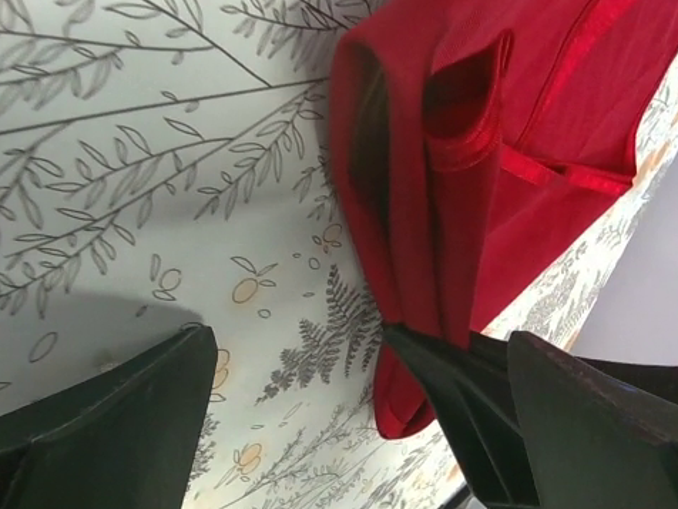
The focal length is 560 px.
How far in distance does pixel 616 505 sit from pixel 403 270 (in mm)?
108

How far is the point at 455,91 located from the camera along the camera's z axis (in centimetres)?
15.0

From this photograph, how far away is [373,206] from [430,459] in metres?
0.304

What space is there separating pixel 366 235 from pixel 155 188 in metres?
0.075

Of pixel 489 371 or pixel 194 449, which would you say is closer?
pixel 194 449

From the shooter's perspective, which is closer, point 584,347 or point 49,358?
point 49,358

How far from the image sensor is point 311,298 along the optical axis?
0.184 meters

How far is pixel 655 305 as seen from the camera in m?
0.613

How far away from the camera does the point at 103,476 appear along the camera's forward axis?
8.9 centimetres

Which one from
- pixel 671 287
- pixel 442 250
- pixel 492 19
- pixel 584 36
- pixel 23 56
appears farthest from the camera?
pixel 671 287

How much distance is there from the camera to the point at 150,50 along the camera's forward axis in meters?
0.104

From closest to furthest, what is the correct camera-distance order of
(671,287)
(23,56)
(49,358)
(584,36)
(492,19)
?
(23,56) < (49,358) < (492,19) < (584,36) < (671,287)

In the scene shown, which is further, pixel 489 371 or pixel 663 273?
pixel 663 273

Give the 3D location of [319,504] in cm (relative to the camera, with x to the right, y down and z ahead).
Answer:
(-1.0, 12.9, 28.6)

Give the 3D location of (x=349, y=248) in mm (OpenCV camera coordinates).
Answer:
(4, -2, 185)

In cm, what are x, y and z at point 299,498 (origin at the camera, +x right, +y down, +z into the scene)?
(-1.8, 11.5, 26.1)

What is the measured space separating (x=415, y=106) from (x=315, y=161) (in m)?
0.031

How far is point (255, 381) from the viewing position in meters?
0.183

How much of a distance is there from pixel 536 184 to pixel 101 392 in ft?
0.733

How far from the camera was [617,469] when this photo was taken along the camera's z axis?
0.270 ft

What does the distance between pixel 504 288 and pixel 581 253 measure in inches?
6.92

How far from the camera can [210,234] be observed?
0.449 ft

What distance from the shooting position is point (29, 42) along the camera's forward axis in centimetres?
8.9
